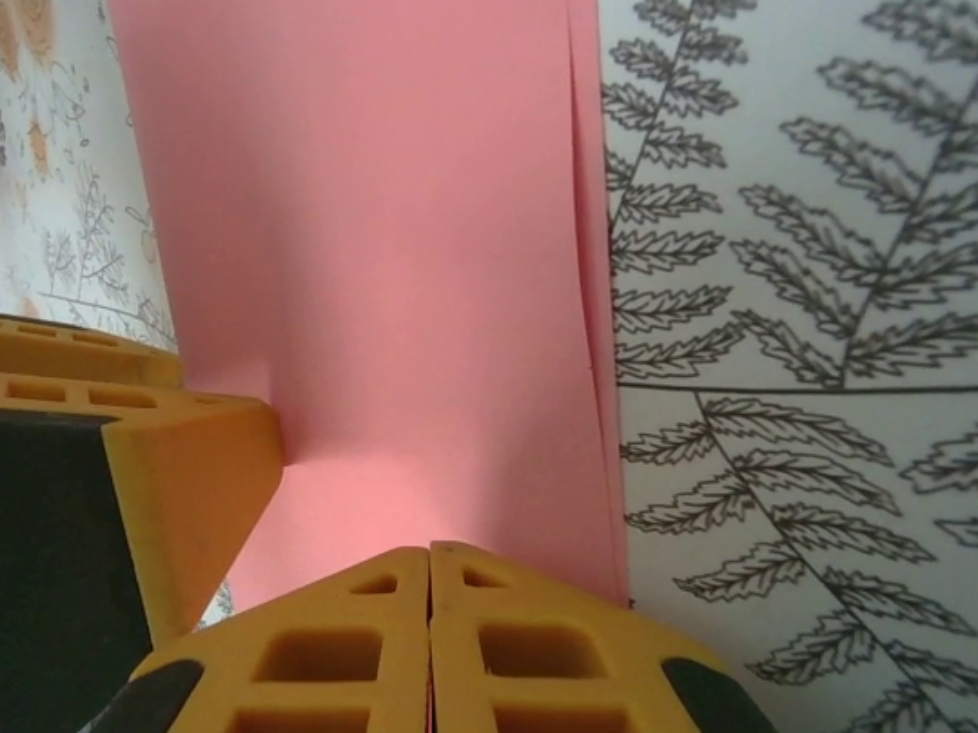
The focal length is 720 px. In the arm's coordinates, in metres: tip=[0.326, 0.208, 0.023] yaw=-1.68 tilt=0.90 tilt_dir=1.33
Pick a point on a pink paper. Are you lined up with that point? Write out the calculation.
Pink paper: at (345, 53)
Going straight down, the gripper lands at: (480, 552)
Offset right in the image ≈ -0.024 m
Offset up in the image ≈ 0.065 m
Image right, in the arm's axes = (cos(yaw), sin(yaw)) = (cos(-1.68), sin(-1.68)) = (-0.109, -0.994)
Image up, in the arm's axes = (-sin(yaw), cos(yaw)) = (0.994, -0.109)
Move = offset right × image right + offset up × image up = -0.024 × (-0.109, -0.994) + 0.065 × (0.994, -0.109) = (0.067, 0.017) m
Goal = tip + move = (0.326, 0.208) + (0.067, 0.017) = (0.393, 0.225) m
Length of the move = √(0.067² + 0.017²) = 0.069 m
Lined up (within 0.02 m)? 0.069 ≥ 0.02, so no
